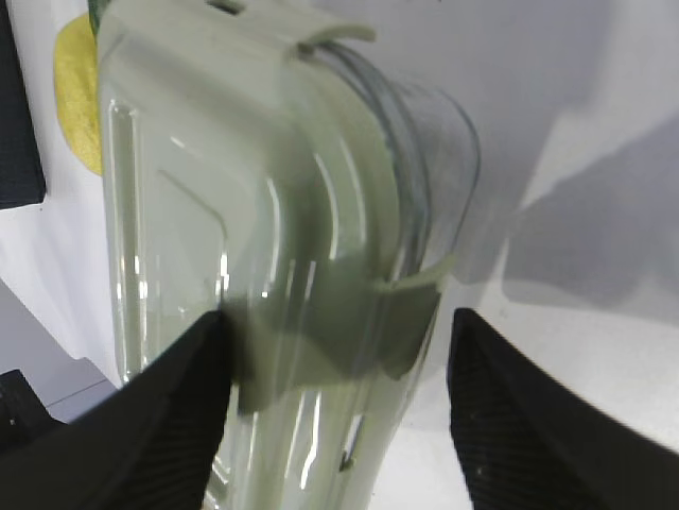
Depth of the spot at pixel 576,176 from the viewer in centimeters? Leave out the unit. 12.0
How far apart, point to point, are the spot at pixel 57,24 and the spot at pixel 580,469 in centimeters? Leave out the unit. 32.6
What distance separates the spot at pixel 462,254 from the camera in centimeters? Leave out the unit. 14.9
The spot at pixel 580,469 and the spot at pixel 452,87: which one is nearer to the camera? spot at pixel 580,469
The spot at pixel 57,24 — depth in centimeters? Leave out the unit. 29.0
Say how far the spot at pixel 647,395 is from the spot at pixel 576,176. (Unit: centimeters) Leave out the unit. 5.5
Estimate the camera's range to the spot at pixel 140,84. (Unit: centimeters) Leave out the unit. 11.4
distance from camera to the spot at pixel 647,395 in centimeters? Leave out the unit. 12.4
